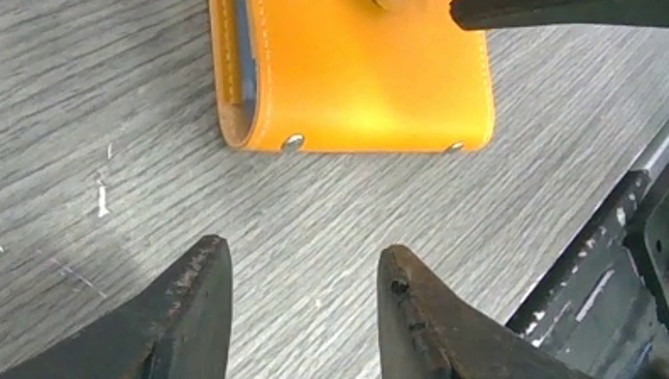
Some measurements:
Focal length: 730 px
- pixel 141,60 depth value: 0.182 metres
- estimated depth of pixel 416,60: 0.224 metres
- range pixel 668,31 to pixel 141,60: 0.328 metres
